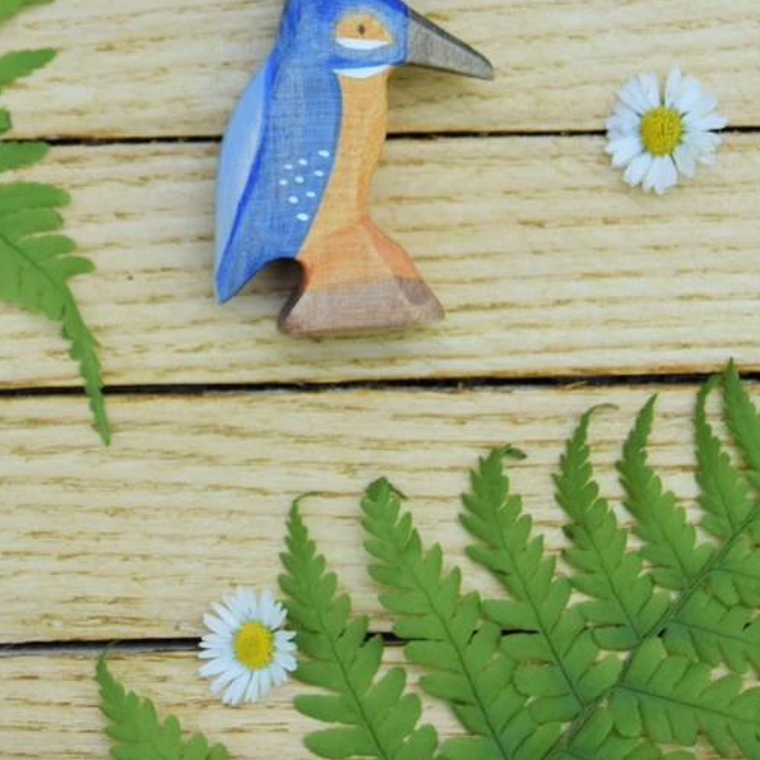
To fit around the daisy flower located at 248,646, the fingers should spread 1.9 cm.
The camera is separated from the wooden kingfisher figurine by 38.7 cm.
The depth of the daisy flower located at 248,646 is 39.2 cm.
